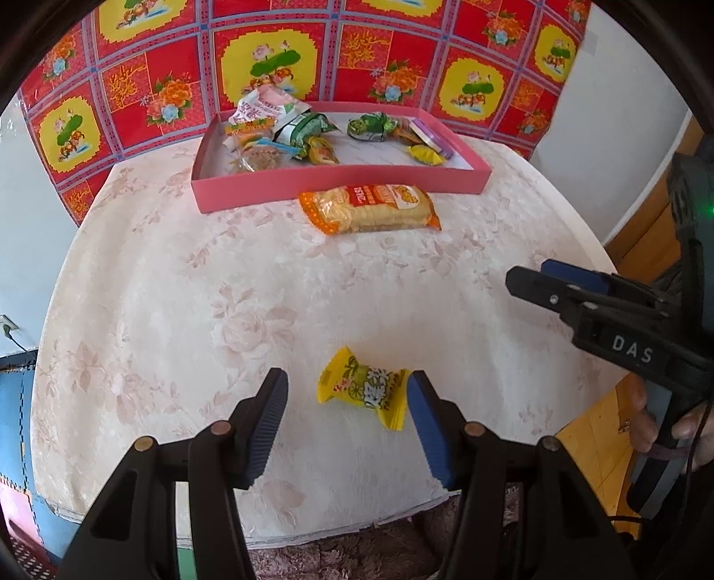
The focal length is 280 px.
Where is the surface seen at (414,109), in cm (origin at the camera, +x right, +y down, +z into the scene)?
(8.3, -25.7, 32.3)

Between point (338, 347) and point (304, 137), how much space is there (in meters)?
0.200

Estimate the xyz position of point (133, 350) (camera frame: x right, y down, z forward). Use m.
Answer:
(-0.138, 0.036, 0.124)

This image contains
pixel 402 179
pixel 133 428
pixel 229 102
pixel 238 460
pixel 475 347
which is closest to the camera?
pixel 238 460

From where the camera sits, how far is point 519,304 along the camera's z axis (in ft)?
0.617

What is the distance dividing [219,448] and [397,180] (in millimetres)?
225

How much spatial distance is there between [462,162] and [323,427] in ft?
0.997

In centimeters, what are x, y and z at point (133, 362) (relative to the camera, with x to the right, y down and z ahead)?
(-13.5, 4.2, 12.0)

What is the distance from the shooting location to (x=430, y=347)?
6.21 inches

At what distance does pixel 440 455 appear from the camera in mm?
69

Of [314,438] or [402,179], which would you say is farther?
[402,179]

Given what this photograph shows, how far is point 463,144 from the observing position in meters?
0.272

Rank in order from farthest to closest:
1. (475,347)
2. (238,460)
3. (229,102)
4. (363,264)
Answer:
(229,102) → (363,264) → (475,347) → (238,460)

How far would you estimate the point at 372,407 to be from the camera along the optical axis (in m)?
0.123

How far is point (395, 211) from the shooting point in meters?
0.192

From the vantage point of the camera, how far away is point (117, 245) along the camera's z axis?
0.163 metres

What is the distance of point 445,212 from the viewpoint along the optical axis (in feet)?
0.767

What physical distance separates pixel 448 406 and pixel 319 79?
36.5 centimetres

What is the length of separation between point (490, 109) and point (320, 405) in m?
0.486

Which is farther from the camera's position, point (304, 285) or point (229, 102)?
point (229, 102)

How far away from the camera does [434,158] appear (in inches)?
10.49

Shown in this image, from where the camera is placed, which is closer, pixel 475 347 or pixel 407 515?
pixel 407 515

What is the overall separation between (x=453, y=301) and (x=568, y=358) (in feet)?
0.382
